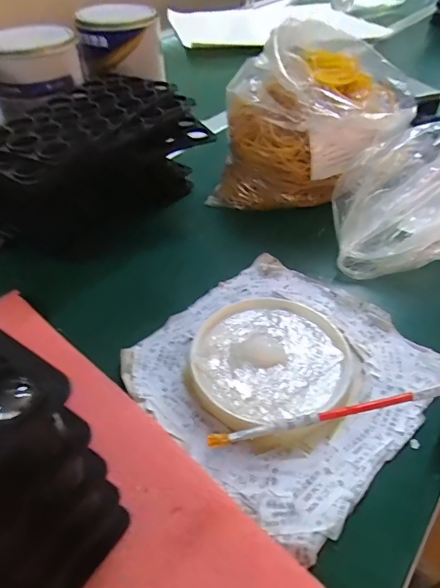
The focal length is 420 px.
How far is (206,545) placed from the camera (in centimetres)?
23.5

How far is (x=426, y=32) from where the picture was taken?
3.774 ft

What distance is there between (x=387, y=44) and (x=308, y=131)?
1.001 m

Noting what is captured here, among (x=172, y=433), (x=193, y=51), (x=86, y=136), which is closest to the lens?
(x=172, y=433)

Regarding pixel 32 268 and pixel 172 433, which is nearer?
pixel 172 433

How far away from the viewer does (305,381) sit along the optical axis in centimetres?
31.1

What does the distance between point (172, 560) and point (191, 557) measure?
0.036 feet

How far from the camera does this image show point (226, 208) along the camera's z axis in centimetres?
50.1

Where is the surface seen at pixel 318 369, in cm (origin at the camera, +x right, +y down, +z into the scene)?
(7.4, 5.7, 31.7)

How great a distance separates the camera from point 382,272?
16.03 inches

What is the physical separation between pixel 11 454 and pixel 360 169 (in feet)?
1.366

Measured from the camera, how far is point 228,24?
4.438 feet

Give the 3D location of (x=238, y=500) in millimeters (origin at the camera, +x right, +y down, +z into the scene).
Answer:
(12, 129, 261)

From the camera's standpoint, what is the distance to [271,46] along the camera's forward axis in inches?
16.76

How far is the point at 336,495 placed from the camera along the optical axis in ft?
0.858

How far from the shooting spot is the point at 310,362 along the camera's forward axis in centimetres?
32.2

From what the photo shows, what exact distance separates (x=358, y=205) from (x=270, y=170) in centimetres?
9.9

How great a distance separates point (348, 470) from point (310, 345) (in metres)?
0.097

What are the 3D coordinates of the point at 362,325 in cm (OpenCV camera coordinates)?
(12.2, 2.7, 36.4)

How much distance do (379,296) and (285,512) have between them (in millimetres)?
233

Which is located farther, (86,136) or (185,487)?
(86,136)

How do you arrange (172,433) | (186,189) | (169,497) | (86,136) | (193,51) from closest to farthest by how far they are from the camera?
(169,497), (172,433), (86,136), (186,189), (193,51)

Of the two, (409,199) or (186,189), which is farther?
(186,189)
